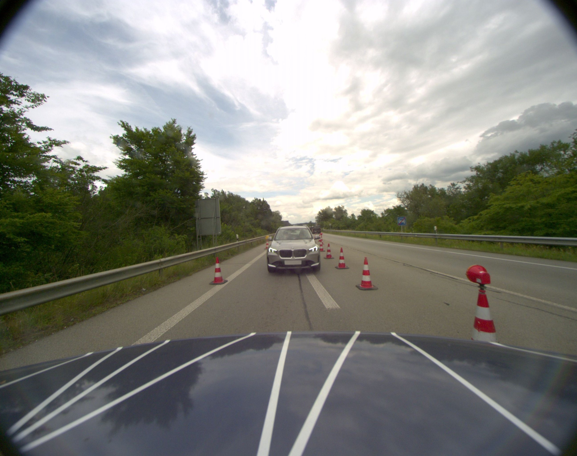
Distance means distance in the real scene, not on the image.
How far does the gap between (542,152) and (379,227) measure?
1963 inches

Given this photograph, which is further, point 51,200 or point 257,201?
point 257,201

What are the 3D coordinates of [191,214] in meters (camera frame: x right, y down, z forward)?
(-6.86, -1.07, 14.22)

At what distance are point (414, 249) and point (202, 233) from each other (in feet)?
44.9

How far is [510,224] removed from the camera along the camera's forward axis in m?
14.9

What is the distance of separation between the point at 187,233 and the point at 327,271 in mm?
11041

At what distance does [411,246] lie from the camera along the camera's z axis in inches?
567

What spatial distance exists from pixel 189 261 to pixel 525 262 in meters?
12.9

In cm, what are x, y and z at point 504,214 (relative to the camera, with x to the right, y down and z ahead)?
(1428, -103, 1347)

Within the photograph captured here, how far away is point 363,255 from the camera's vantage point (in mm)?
11202

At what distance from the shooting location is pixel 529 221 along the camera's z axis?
1148 centimetres

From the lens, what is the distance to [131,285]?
5456mm

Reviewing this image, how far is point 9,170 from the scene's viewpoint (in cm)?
497

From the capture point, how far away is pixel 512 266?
7123 millimetres

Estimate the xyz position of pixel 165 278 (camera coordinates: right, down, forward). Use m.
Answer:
(-4.16, 1.62, 6.81)

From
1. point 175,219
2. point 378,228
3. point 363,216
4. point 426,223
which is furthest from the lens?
point 363,216

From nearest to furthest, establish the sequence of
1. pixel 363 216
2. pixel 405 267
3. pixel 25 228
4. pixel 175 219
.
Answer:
pixel 25 228
pixel 405 267
pixel 175 219
pixel 363 216

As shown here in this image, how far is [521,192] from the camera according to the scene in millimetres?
12635

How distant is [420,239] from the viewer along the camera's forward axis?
17489 millimetres

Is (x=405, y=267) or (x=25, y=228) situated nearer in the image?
(x=25, y=228)

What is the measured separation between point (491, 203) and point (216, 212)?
1863 cm

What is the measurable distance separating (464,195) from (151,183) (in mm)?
67430

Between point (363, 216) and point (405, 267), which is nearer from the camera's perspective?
point (405, 267)
